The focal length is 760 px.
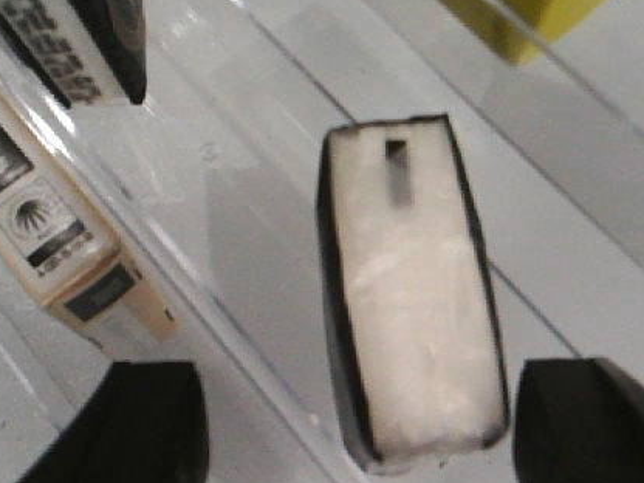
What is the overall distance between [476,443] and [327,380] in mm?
151

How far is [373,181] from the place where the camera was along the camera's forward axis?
125 millimetres

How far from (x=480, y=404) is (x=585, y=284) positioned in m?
0.178

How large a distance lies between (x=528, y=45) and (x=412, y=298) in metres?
0.050

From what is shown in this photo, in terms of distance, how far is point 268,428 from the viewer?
26.0 centimetres

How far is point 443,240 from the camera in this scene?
122mm

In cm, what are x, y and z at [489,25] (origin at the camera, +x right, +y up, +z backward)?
(3.0, 3.8, -13.4)

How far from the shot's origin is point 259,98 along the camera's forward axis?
0.978 ft

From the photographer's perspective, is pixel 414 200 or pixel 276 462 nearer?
pixel 414 200

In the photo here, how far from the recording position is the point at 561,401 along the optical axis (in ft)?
0.336

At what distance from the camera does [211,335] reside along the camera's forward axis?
268 mm

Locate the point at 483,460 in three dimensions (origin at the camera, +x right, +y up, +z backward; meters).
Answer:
(0.054, -0.073, -0.257)

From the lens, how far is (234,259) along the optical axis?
277 mm

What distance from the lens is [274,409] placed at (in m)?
0.262

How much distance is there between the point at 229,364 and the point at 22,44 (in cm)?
12.9

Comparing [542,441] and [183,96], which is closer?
[542,441]

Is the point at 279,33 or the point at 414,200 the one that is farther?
the point at 279,33

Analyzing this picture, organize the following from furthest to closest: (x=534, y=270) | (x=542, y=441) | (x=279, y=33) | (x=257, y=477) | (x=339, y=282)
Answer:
1. (x=279, y=33)
2. (x=534, y=270)
3. (x=257, y=477)
4. (x=339, y=282)
5. (x=542, y=441)

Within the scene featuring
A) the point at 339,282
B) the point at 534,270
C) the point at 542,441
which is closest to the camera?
the point at 542,441

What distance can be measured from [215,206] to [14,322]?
0.260 feet

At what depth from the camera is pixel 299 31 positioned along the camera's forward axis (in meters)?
0.308

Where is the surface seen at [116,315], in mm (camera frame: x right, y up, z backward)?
(-57, -20, -215)

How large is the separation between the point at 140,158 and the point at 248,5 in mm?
79
